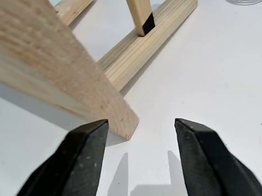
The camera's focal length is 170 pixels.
Query: Camera-to-point at (124, 165) range?
a: 14.5 cm
b: 73.1 cm
c: 42.7 cm
d: 24.9 cm
Result: a
Query: Camera-to-point at (51, 77) range?
a: 3.4 cm
b: 5.6 cm
c: 2.0 cm
d: 9.3 cm
Result: d
Query: Camera-to-point at (211, 87) range?
a: 3.1 cm
b: 9.8 cm
c: 5.5 cm
d: 17.2 cm
Result: d
Query: Camera-to-point at (261, 17) range?
a: 21.7 cm
b: 11.1 cm
Result: a
Query: Camera-to-point at (11, 111) range?
a: 84.7 cm
b: 42.7 cm
c: 21.6 cm
Result: c
Query: Camera-to-point at (224, 110) range?
a: 9.0 cm
b: 15.4 cm
Result: b
Query: What's the z-distance of the point at (124, 64) from the camera?
a: 18.0 cm
b: 9.0 cm
c: 36.2 cm
d: 4.5 cm
Result: a
Query: what is distance between the point at (11, 111) and the point at (211, 87)
a: 23.7 cm
b: 15.7 cm
Result: a
